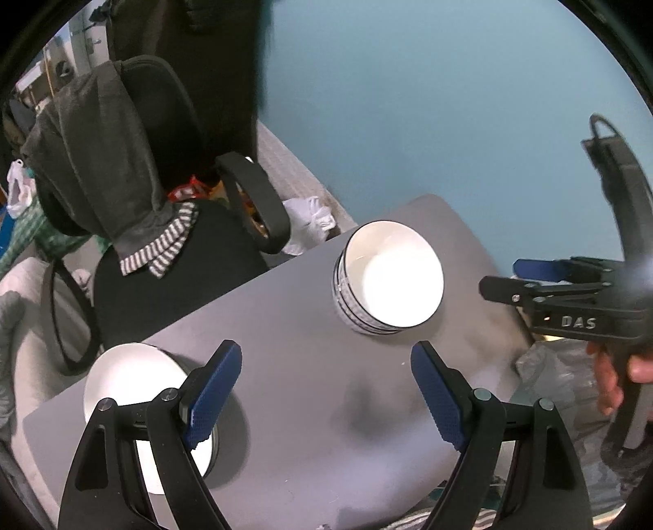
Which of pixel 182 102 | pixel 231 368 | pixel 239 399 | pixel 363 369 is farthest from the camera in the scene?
pixel 182 102

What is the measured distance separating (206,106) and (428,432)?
974mm

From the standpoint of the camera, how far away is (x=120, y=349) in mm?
187

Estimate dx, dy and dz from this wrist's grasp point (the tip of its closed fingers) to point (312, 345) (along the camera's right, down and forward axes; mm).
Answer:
(-10, 45, 140)

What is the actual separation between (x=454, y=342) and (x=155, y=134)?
0.66 m

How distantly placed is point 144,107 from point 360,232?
1.635ft

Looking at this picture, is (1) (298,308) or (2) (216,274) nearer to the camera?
(1) (298,308)

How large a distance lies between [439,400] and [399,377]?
8.34 inches

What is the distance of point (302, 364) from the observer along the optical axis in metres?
0.26

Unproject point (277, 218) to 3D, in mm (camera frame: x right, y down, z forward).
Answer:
(-73, -91, 406)

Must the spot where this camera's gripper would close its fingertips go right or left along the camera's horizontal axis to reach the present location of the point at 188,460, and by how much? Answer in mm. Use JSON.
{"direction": "left", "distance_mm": 36}

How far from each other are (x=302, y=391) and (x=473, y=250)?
350 mm

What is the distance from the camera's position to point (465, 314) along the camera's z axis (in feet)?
1.04

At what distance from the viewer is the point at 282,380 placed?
0.25 m

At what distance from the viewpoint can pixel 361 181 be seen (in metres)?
0.58

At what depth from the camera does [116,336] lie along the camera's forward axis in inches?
15.69

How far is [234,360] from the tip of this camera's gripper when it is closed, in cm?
4.8

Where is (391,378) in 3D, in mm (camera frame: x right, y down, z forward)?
(82, 124, 267)

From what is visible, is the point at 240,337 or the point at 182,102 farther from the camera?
the point at 182,102

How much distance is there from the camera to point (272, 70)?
0.56 metres

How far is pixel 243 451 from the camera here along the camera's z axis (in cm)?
20.5

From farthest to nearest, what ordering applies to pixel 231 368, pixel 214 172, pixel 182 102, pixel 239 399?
1. pixel 214 172
2. pixel 182 102
3. pixel 239 399
4. pixel 231 368

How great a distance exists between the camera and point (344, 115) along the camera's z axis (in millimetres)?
488

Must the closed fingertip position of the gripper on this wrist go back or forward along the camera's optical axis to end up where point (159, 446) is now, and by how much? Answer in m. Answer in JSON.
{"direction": "back", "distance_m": 0.083}

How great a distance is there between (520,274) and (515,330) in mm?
223

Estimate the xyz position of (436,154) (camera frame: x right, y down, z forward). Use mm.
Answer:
(204, -209, 372)

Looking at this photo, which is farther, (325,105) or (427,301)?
(325,105)
